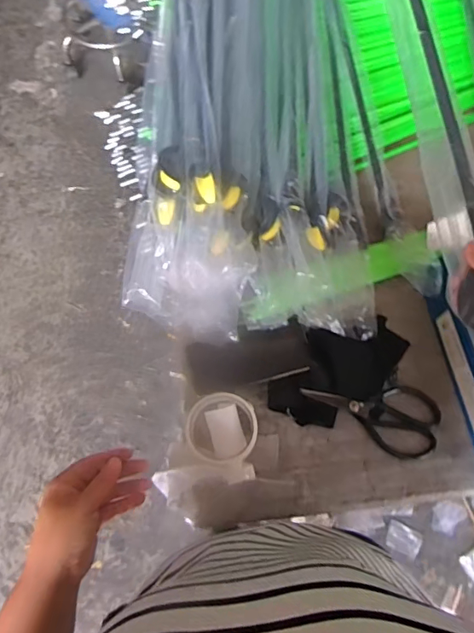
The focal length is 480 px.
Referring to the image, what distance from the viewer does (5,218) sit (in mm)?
1572

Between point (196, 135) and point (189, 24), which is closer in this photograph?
point (196, 135)

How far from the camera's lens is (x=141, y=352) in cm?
139.6

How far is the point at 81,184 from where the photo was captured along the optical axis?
5.292ft

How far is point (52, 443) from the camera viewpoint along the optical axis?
1324 mm

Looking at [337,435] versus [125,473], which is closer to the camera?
[125,473]

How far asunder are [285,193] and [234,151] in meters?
0.096

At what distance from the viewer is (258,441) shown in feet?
1.944

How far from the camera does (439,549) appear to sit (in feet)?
3.945

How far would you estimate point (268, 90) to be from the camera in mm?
714

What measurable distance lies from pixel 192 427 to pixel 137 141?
16.95 inches

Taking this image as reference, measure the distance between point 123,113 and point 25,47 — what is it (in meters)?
1.416

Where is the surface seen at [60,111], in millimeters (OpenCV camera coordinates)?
(-631, -731, 1710)

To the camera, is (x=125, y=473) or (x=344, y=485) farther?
(x=344, y=485)

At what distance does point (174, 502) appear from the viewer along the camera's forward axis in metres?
0.579

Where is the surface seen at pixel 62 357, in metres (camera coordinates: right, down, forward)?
(-0.516, 0.122, 1.421)

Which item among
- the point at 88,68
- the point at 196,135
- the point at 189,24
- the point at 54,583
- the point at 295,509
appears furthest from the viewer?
the point at 88,68

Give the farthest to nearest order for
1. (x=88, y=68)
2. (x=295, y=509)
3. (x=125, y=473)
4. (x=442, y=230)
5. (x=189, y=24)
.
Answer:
1. (x=88, y=68)
2. (x=189, y=24)
3. (x=295, y=509)
4. (x=125, y=473)
5. (x=442, y=230)

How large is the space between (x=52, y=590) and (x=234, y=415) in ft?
0.888

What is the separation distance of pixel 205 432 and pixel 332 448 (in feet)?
0.524

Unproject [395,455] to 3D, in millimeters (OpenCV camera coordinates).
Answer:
(196, 171, 592)

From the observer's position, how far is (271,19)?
2.519 ft

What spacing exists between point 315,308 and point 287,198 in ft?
0.493
